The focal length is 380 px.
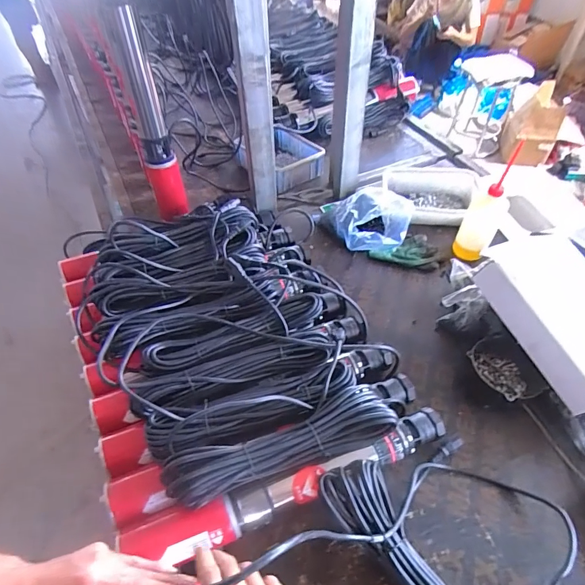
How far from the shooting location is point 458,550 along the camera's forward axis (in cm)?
54.5

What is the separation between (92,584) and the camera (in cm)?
31.6

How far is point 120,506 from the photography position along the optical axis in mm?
531

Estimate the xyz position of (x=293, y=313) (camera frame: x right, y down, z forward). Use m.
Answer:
(0.000, 0.046, 0.738)

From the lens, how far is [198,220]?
90.6 cm

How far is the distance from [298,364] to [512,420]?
394 mm

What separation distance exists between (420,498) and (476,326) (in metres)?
0.369

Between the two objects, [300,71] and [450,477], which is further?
[300,71]

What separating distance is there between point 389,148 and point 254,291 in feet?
3.212

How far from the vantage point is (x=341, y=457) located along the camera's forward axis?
578mm

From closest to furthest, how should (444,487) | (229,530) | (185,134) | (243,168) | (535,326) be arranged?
1. (229,530)
2. (444,487)
3. (535,326)
4. (243,168)
5. (185,134)

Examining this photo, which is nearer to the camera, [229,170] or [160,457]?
[160,457]

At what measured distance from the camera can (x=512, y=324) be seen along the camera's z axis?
0.736 metres

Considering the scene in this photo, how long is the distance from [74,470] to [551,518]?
1685mm

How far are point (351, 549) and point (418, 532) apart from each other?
10.9cm

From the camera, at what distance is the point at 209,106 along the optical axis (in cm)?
175.5

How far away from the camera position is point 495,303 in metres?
0.754

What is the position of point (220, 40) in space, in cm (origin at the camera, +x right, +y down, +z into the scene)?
(-17.4, -57.9, 99.2)

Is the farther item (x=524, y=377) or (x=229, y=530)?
(x=524, y=377)

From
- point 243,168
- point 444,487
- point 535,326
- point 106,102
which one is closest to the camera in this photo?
point 444,487

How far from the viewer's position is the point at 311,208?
1.161 metres

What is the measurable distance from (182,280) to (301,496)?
1.538 feet

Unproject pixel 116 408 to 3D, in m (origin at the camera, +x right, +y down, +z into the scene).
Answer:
(-0.304, 0.204, 0.628)
